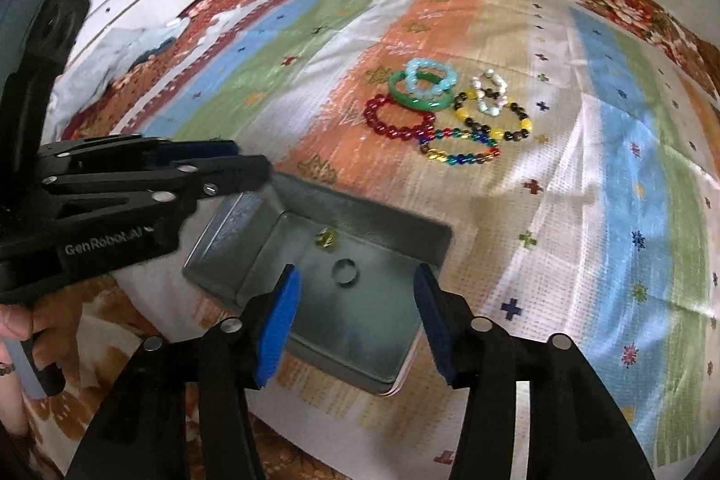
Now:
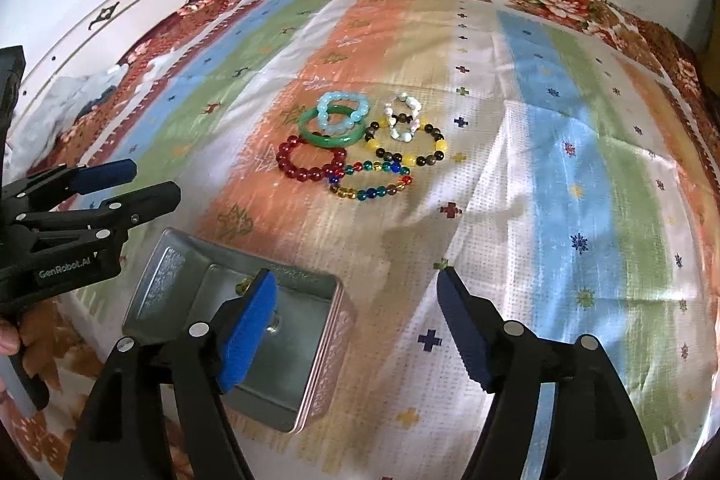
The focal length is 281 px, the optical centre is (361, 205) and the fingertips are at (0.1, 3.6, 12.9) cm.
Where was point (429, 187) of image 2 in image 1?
[514, 161]
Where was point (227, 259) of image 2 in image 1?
[308, 206]
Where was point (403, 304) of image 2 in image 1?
[488, 270]
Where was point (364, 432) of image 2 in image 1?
[436, 400]
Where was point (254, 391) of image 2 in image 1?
[335, 358]
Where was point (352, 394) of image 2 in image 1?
[428, 360]
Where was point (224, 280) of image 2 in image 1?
[298, 230]
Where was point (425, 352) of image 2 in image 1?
[506, 320]
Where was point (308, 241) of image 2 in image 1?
[397, 198]
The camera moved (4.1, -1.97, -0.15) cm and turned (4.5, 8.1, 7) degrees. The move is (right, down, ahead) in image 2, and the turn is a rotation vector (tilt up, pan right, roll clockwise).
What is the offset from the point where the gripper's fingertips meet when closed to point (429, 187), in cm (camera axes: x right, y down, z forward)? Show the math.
In image 1: (514, 161)
Lens distortion: too large to triangulate
Estimated depth ≈ 25.1 cm
Right of the camera ≈ 6.2 cm
Down from the camera ≈ -1.7 cm
From the fingertips = (right, down, depth) − fingertips = (6.2, -1.7, 25.1) − (0.1, 3.6, 12.9) = (6.1, -5.3, 12.2) cm
Between the fingers? no
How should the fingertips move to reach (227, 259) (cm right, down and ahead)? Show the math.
In image 1: (308, 206)
Lens distortion: too large to triangulate
Estimated depth ≈ 18.0 cm
Right of the camera ≈ -9.5 cm
Down from the camera ≈ 3.8 cm
From the fingertips = (right, down, depth) − fingertips = (-9.5, 3.8, 18.0) − (0.1, 3.6, 12.9) = (-9.6, 0.2, 5.1) cm
Between the fingers? no
